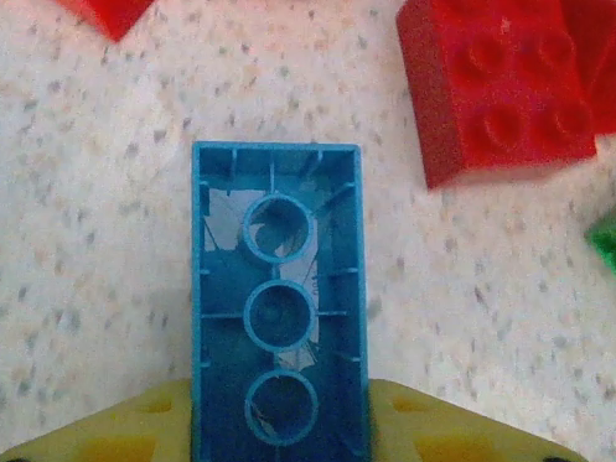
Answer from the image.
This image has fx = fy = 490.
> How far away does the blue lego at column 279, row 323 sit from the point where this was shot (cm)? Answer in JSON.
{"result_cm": 9.8}
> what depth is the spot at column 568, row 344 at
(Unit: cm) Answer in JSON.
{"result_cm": 12.1}
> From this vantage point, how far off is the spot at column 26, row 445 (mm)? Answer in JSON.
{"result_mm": 65}
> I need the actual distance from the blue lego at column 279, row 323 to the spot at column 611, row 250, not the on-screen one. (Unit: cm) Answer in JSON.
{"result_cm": 8.6}
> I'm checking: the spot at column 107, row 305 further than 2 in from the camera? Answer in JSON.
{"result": true}
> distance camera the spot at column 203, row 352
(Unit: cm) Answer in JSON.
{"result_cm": 8.9}
